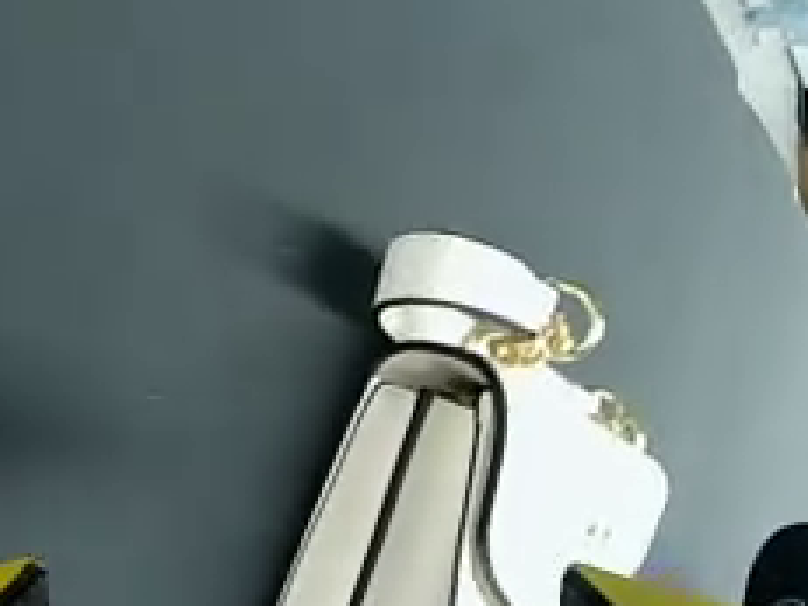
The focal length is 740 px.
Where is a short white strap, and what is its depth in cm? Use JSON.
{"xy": [445, 285], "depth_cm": 19.5}
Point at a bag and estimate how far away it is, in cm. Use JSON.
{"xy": [484, 471], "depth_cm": 20.1}
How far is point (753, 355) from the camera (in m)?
0.59
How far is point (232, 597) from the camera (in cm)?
21.0
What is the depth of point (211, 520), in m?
0.20
